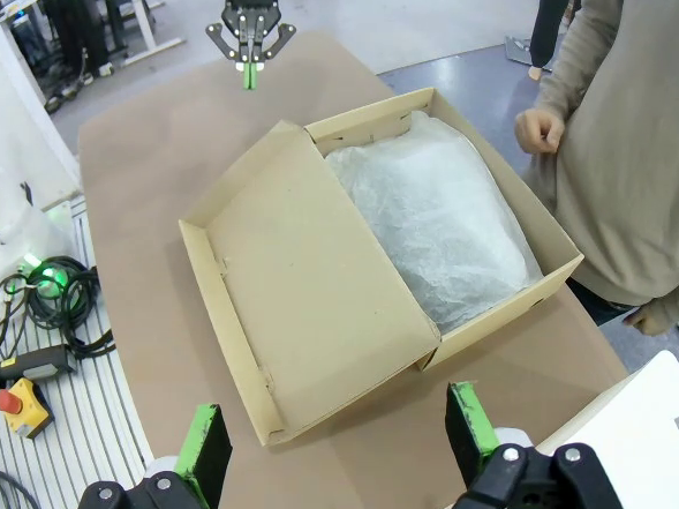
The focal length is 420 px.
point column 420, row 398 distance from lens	447 millimeters
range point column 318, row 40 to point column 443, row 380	732 millimeters
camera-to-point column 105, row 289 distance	596 millimeters
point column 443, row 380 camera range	452 millimeters
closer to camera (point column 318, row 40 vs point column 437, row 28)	Point column 318, row 40
